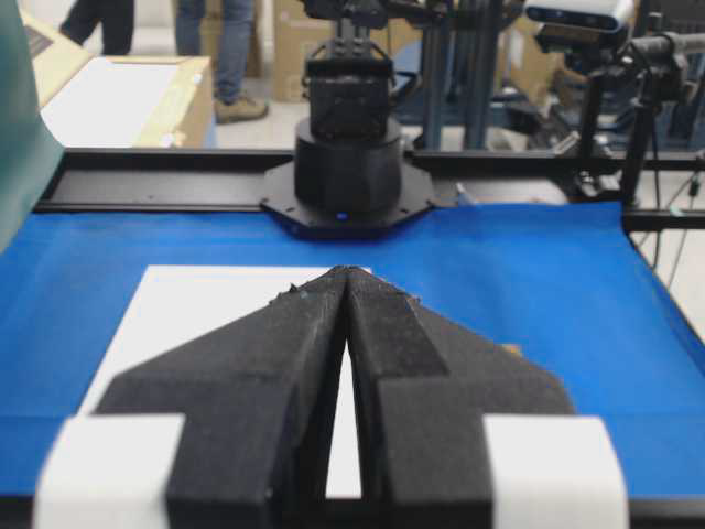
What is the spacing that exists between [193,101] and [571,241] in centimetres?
175.5

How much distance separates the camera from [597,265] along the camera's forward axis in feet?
2.332

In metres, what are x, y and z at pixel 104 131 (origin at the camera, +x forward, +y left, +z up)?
(1.924, 0.650, 0.355)

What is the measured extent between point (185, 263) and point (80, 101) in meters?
1.646

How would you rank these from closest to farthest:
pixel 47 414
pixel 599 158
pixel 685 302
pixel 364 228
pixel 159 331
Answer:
pixel 47 414 < pixel 159 331 < pixel 685 302 < pixel 364 228 < pixel 599 158

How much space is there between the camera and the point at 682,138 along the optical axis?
3018 millimetres

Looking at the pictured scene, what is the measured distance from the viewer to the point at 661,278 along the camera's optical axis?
2.278 feet

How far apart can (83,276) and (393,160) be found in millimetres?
347

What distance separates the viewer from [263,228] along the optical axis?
2.529ft

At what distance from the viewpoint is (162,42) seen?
379.9 centimetres

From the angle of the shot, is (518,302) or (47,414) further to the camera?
(518,302)

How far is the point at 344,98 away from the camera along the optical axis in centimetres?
72.9

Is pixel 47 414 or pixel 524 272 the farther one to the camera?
pixel 524 272

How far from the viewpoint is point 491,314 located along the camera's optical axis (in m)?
0.633

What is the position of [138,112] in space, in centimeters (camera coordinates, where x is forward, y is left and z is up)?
(207.0, 59.8, 43.7)

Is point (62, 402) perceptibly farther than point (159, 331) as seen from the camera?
No

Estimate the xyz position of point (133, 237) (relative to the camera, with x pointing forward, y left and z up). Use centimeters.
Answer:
(75.0, 22.1, 2.5)

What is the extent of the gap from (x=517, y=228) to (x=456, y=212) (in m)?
0.071

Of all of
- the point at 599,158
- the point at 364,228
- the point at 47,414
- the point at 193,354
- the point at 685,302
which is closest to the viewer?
the point at 193,354

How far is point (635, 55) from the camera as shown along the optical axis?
643 mm

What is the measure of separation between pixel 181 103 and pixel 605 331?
216.9 cm

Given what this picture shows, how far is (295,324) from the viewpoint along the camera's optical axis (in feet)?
0.287
